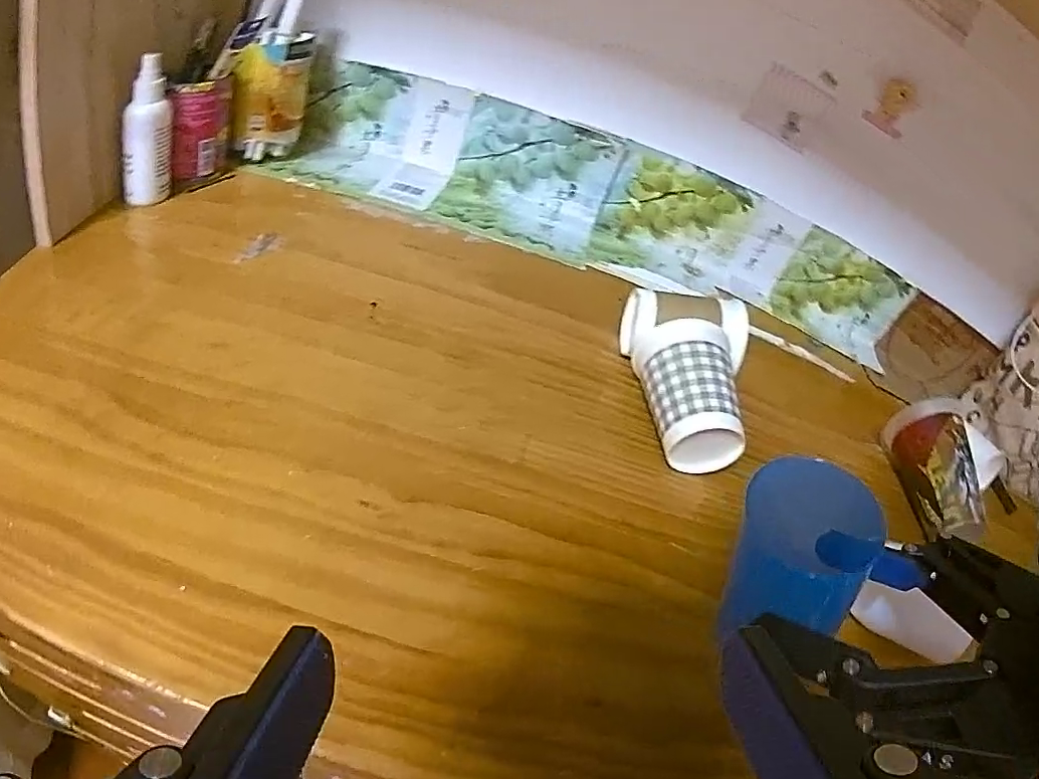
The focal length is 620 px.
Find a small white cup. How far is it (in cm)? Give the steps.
Position in the image: (683, 361)
Endpoints: (679, 471), (684, 317)
Size in pixels = √((684 − 679)² + (471 − 317)²) = 154 px
Real size ≈ 10.0 cm
Distance from the camera = focal length × real size ÷ size in pixels = 620 × 10.0 ÷ 154 = 40.3 cm
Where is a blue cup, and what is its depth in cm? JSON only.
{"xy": [812, 538], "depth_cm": 22.3}
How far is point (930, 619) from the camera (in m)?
0.317
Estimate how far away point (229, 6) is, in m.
0.389
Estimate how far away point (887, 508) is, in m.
0.445
